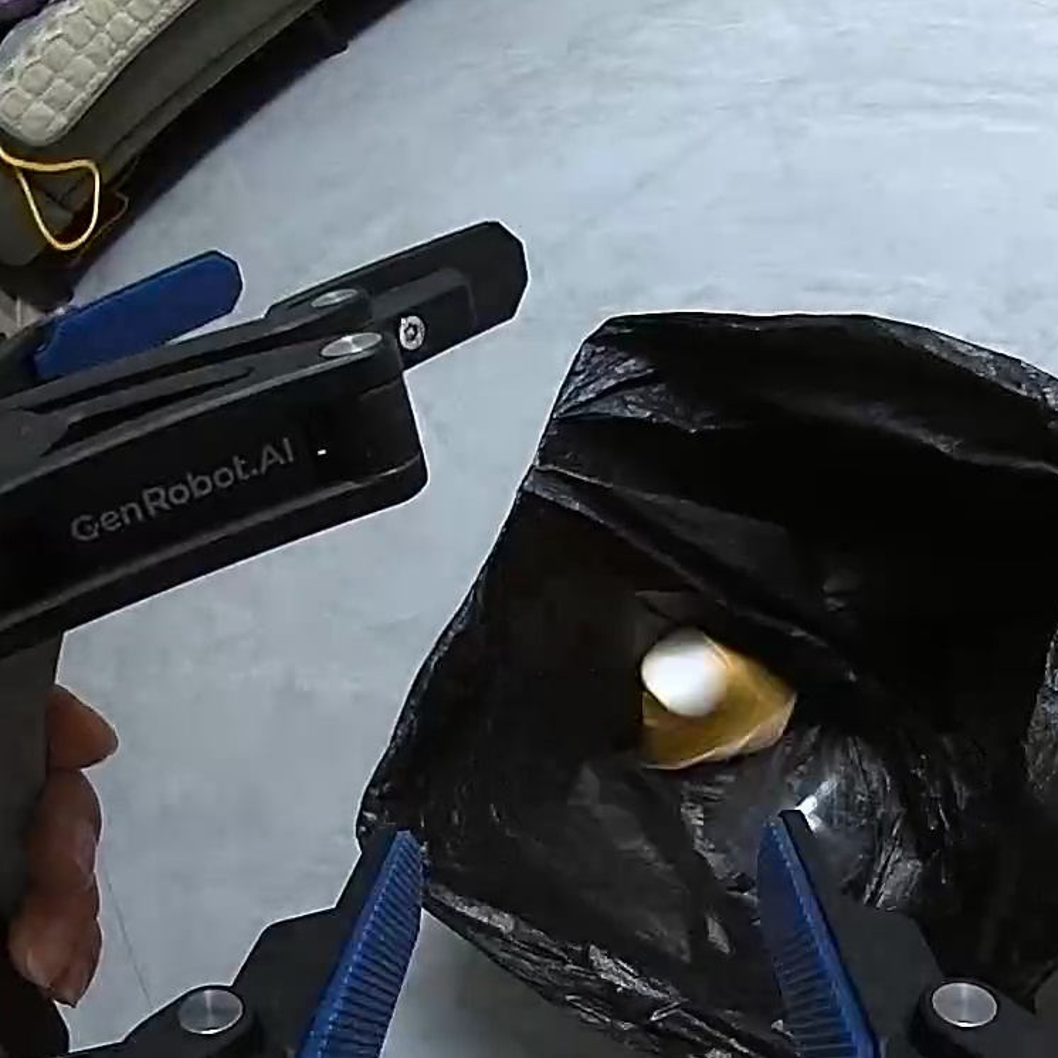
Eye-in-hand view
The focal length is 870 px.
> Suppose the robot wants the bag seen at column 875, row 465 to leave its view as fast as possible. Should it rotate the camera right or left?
left
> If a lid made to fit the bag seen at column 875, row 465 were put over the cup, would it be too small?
no
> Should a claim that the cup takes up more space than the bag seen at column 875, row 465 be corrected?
yes
